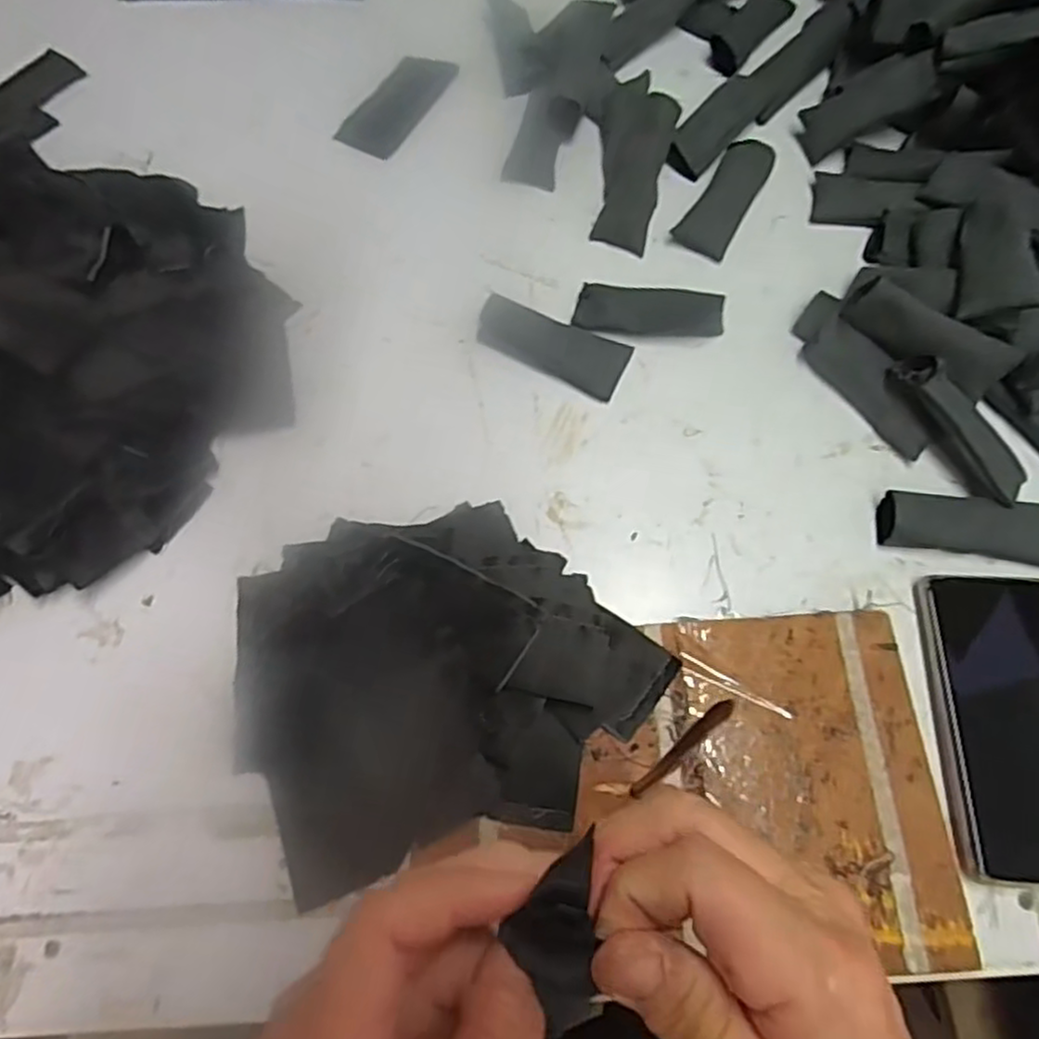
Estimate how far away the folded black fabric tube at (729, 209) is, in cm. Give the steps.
Edges: (756, 141), (693, 251)
Actual size ≈ 9.6 cm
Apparent size = √((756 − 693)² + (251 − 141)²) = 127 px
Focal length ≈ 720 px
Distance from the camera = focal length × actual size / apparent size = 720 × 9.6 / 127 = 54.4 cm
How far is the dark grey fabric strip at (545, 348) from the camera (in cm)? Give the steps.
Edges: (478, 319), (622, 375)
Actual size ≈ 10.5 cm
Apparent size = √((622 − 478)² + (375 − 319)²) = 155 px
Distance from the camera = focal length × actual size / apparent size = 720 × 10.5 / 155 = 48.8 cm
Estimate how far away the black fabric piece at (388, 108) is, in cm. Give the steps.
Edges: (433, 59), (357, 150)
Actual size ≈ 9.9 cm
Apparent size = √((433 − 357)² + (150 − 59)²) = 119 px
Distance from the camera = focal length × actual size / apparent size = 720 × 9.9 / 119 = 59.9 cm
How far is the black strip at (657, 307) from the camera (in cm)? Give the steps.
Edges: (574, 307), (723, 318)
Actual size ≈ 10.2 cm
Apparent size = √((723 − 574)² + (318 − 307)²) = 149 px
Distance from the camera = focal length × actual size / apparent size = 720 × 10.2 / 149 = 49.3 cm
